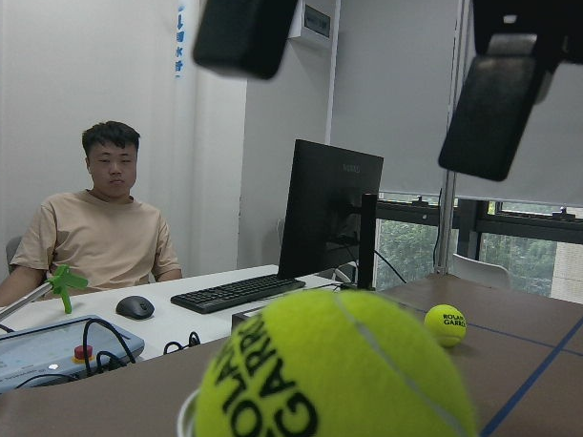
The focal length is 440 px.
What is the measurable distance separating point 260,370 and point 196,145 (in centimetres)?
254.5

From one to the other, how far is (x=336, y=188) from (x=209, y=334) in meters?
0.464

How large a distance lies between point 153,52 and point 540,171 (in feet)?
7.189

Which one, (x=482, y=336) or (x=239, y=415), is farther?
(x=482, y=336)

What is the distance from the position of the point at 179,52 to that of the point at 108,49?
38.7cm

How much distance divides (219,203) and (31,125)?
99.8 cm

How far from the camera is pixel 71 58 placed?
2268 millimetres

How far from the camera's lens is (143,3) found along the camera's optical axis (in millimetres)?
2510

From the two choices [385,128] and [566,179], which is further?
[385,128]

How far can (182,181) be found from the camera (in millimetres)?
2534

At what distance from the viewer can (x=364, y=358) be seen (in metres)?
0.101

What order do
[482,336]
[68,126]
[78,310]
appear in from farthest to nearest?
[68,126]
[78,310]
[482,336]

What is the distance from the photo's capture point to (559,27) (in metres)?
0.128

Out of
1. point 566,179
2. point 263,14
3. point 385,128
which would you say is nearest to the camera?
point 263,14

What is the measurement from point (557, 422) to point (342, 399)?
1.851 feet

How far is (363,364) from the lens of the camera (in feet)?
0.329

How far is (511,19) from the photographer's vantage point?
131 mm

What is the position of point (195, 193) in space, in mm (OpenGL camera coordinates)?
(-559, 147, -2571)

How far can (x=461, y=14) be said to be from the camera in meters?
1.225

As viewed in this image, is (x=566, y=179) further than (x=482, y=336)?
Yes

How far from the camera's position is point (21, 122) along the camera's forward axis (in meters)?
2.138

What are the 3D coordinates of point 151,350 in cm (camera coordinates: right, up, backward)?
(-28.2, -26.5, -88.9)

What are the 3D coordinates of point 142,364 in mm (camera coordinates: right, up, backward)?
(-202, -198, -602)
